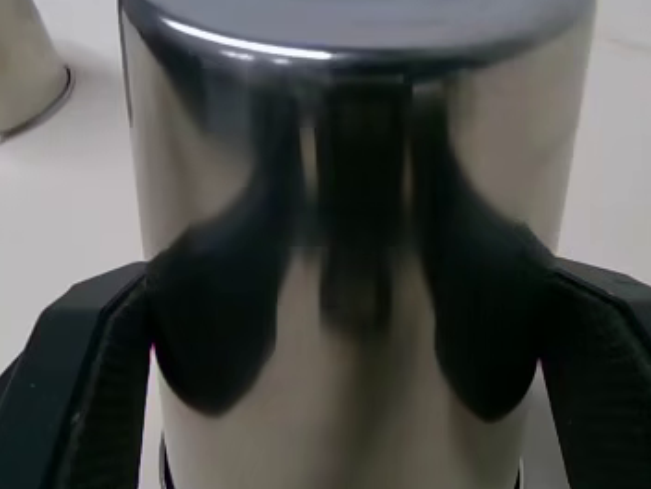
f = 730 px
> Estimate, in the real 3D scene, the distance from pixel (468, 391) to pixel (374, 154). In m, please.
0.032 meters
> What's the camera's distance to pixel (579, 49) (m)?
0.076 meters
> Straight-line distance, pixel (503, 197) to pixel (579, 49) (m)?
0.018 meters
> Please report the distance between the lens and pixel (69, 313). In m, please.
0.077 meters
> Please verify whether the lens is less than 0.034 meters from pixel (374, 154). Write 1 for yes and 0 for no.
0
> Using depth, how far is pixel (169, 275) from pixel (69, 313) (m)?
0.012 meters
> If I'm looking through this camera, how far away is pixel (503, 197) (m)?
0.072 meters
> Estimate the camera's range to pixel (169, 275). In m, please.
0.081 meters
